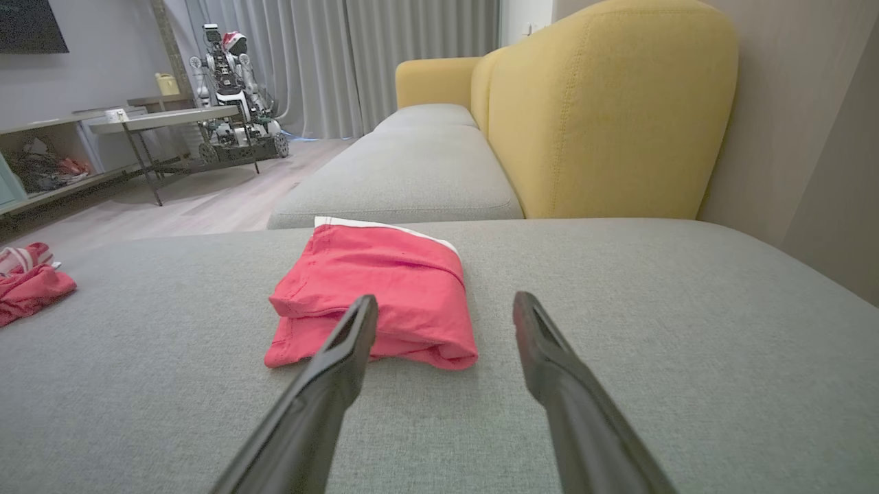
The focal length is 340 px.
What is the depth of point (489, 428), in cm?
22.0
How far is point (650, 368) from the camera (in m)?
0.251
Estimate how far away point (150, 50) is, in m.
2.762
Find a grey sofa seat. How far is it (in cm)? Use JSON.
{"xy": [724, 342], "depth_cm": 27.1}
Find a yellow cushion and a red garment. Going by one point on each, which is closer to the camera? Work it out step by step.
Yellow cushion: pixel (614, 83), depth: about 53.6 cm
Red garment: pixel (380, 259), depth: about 30.1 cm
Comparison: 30.1 < 53.6
Answer: red garment
